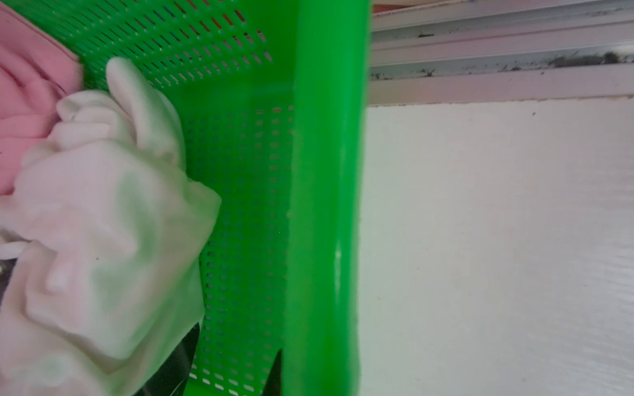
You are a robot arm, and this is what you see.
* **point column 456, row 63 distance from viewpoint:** 6.3 inches.
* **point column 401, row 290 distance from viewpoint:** 6.0 inches.
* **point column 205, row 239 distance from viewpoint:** 5.3 inches.
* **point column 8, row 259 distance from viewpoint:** 5.5 inches.
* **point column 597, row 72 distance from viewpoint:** 5.3 inches.
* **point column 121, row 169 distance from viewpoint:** 4.3 inches.
